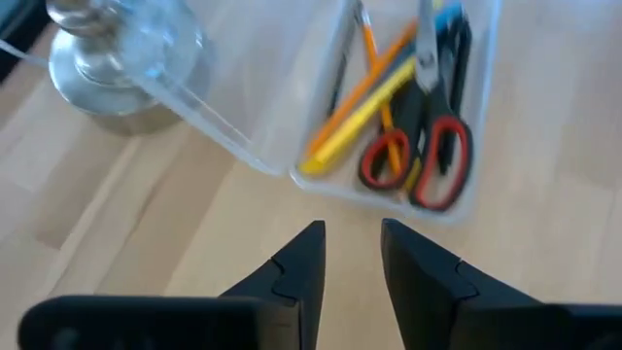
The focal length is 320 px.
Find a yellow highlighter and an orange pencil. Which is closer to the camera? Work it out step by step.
Yellow highlighter: at (318, 163), depth ~ 23.5 cm
Orange pencil: at (363, 16), depth ~ 27.7 cm
Depths: 23.5 < 27.7
Closer: yellow highlighter
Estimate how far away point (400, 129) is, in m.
0.23
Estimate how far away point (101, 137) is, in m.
0.26
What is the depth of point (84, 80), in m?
0.24
